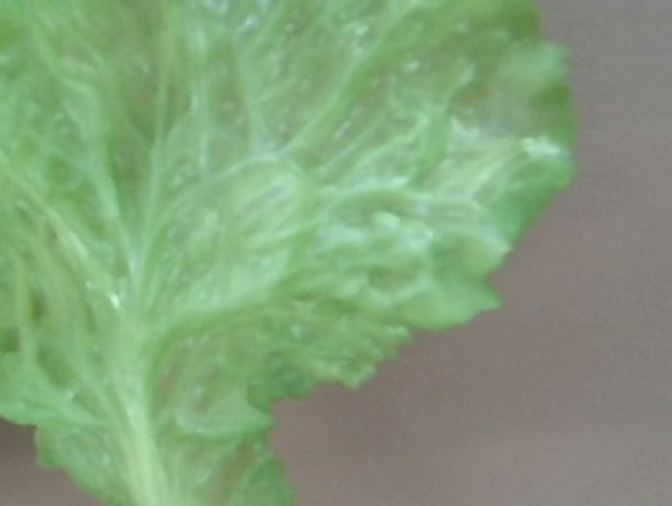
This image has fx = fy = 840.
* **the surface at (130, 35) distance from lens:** 131 mm
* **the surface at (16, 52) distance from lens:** 126 mm
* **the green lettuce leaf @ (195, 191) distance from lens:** 138 mm
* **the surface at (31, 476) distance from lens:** 238 mm
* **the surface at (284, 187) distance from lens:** 141 mm
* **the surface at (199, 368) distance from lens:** 146 mm
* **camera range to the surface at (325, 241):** 145 mm
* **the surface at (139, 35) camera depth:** 131 mm
